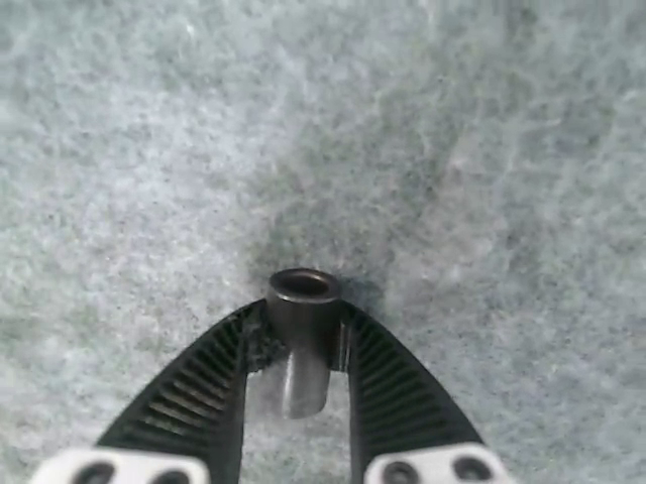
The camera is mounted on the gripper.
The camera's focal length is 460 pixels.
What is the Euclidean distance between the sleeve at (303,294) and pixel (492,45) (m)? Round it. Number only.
0.07
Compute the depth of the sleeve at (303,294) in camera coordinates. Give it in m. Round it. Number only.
0.11
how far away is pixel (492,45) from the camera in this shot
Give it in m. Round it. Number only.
0.10
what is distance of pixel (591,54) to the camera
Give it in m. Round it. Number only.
0.10
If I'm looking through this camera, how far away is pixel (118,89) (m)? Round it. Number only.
0.10
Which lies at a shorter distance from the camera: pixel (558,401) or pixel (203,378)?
pixel (203,378)
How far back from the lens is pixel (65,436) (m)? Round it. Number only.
0.15
